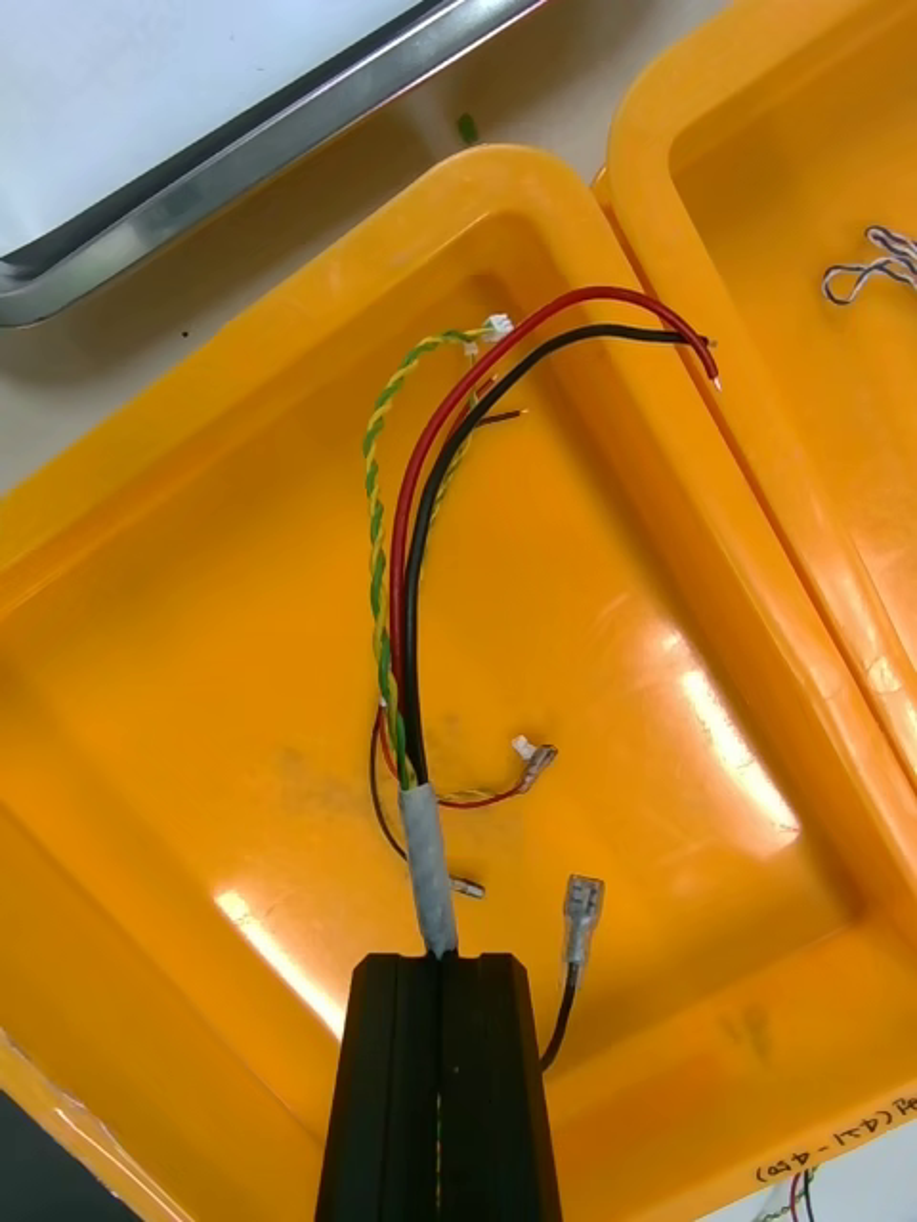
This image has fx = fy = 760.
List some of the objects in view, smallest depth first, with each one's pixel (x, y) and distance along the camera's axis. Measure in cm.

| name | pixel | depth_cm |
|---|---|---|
| metal tray | [121, 132] | 22.9 |
| orange plastic tray | [755, 159] | 23.4 |
| orange plastic tray | [197, 873] | 30.2 |

